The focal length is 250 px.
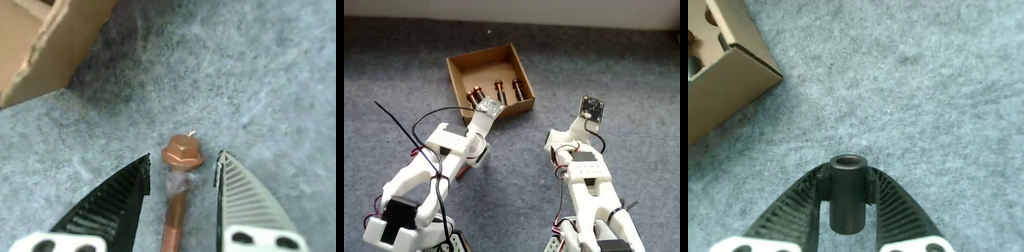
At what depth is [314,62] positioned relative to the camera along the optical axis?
0.113 m

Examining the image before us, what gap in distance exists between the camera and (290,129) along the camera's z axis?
12.2 centimetres

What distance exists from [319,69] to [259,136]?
40 millimetres

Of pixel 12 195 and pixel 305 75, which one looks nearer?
pixel 305 75

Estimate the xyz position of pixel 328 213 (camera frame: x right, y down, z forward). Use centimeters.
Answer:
(8.2, 4.5, 13.1)

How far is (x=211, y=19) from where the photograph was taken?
4.42 inches

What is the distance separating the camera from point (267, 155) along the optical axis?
4.94 inches

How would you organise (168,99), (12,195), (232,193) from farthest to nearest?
(12,195), (168,99), (232,193)

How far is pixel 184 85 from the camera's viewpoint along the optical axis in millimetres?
120

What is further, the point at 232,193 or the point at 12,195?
the point at 12,195

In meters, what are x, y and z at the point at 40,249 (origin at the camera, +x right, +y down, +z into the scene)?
(-0.037, 0.036, 0.072)

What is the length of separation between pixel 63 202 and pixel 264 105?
4.67 inches

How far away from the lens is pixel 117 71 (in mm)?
121

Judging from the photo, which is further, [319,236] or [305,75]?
[319,236]

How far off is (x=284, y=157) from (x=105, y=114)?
0.091 metres

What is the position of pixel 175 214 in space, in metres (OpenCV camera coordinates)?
(0.004, 0.047, 0.133)

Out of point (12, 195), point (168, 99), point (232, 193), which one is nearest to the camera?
point (232, 193)

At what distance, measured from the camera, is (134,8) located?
4.48 inches

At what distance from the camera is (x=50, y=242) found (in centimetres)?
7.4

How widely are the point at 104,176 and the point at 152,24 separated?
81 millimetres

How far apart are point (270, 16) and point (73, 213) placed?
4.41 inches

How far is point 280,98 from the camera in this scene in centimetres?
11.8
